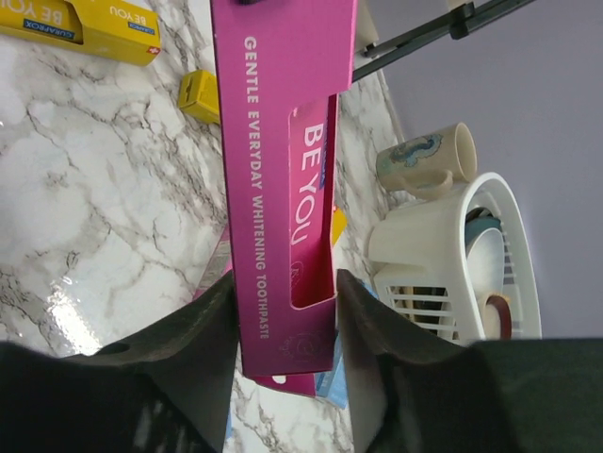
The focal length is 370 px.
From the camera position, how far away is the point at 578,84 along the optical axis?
1.808 ft

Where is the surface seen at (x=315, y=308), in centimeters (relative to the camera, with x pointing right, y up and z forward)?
(0.4, -2.6, 12.1)

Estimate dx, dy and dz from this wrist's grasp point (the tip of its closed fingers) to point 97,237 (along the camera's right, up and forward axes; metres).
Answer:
(-0.162, 0.012, 0.150)

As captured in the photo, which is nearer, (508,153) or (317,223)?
(317,223)

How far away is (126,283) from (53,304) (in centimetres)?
5.5

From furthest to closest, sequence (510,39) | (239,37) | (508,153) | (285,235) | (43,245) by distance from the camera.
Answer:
1. (508,153)
2. (510,39)
3. (43,245)
4. (285,235)
5. (239,37)

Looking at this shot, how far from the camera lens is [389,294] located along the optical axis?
0.564 m

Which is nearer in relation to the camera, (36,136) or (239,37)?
(239,37)

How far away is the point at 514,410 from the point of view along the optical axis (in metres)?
0.030

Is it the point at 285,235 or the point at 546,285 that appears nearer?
the point at 285,235

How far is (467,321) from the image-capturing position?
0.471 meters

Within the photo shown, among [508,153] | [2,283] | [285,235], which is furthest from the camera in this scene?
[508,153]

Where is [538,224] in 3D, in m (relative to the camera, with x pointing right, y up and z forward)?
(0.429, 0.008, 0.671)

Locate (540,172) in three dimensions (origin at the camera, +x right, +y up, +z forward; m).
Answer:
(0.409, 0.097, 0.633)

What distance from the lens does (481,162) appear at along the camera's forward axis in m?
0.683

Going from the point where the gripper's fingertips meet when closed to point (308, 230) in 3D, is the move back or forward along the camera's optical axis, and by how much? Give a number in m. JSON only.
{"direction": "back", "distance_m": 0.025}

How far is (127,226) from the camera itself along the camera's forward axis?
0.318m

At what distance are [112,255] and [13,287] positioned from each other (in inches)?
2.73

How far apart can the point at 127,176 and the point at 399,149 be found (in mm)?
432

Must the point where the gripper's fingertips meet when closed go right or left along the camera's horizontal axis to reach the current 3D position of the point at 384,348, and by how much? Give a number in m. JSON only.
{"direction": "right", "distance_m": 0.021}

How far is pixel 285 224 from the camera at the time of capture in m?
0.108

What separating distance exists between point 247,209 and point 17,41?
292 mm

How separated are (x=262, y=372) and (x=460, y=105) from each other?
66.6cm

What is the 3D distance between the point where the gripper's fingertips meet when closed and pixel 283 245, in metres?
0.041

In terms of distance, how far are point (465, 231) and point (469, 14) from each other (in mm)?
326

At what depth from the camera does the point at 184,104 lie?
35.7 cm

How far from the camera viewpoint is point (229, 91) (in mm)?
91
